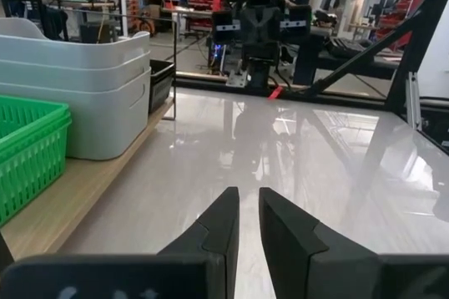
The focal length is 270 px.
Operator: Looking through the gripper camera, what's the vertical distance between the gripper's aim line and the white basket at (x=4, y=43)? (Unit: cm) Number only. Positive means up.
Robot: +6.6
Operator: How far are the gripper fingertips from the black basket at (x=158, y=91)? (Unit: cm) Number only.
Robot: 36.1
Operator: To get my fingers lined up with the green basket at (x=19, y=141), which way and how far do I move sideways? (Unit: cm) Number only. Count right as positive.
Robot: -17.2
Operator: Still short of the green basket at (x=19, y=141) after the jaws advance 22cm straight ahead?
Robot: no
Operator: Would the gripper have to move left or right to meet the white basket at (x=4, y=43)?
Robot: left
Operator: How far from the camera would you say the white basket at (x=4, y=43) is? (Unit: cm) Number only.
Robot: 25.5
